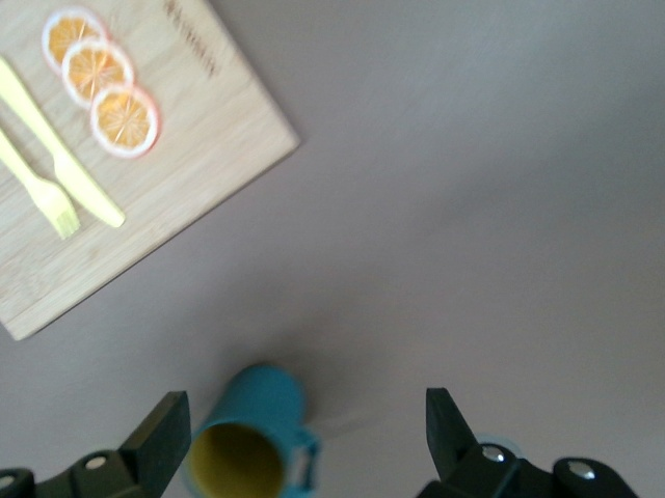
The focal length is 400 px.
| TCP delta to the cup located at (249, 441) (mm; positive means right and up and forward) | -62, -128, 172 |
